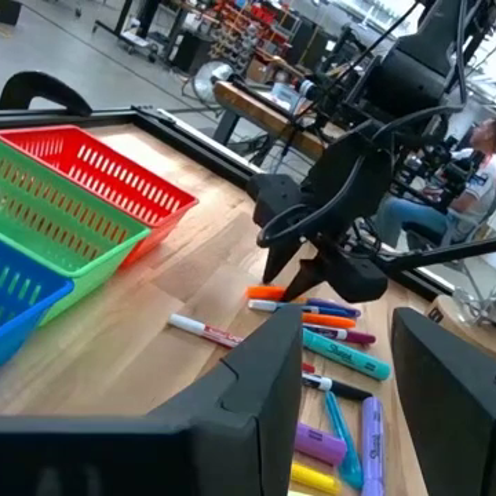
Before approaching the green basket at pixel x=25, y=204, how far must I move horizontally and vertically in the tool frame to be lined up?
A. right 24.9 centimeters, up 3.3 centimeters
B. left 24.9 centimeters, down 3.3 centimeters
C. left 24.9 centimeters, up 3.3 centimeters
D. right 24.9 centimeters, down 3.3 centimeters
B
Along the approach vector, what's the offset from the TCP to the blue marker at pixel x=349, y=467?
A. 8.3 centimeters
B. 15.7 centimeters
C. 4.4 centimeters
B
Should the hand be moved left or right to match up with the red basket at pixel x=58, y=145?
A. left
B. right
A
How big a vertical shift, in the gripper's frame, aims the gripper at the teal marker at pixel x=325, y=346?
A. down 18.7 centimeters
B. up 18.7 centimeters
A
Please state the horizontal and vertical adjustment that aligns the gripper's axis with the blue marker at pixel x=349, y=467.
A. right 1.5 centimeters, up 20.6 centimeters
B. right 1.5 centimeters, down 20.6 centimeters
B
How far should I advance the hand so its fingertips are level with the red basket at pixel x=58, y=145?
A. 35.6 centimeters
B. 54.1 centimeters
A
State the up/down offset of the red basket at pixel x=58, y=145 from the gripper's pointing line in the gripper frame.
Up 0.4 centimeters
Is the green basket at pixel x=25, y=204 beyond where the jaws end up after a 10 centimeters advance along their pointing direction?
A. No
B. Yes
B
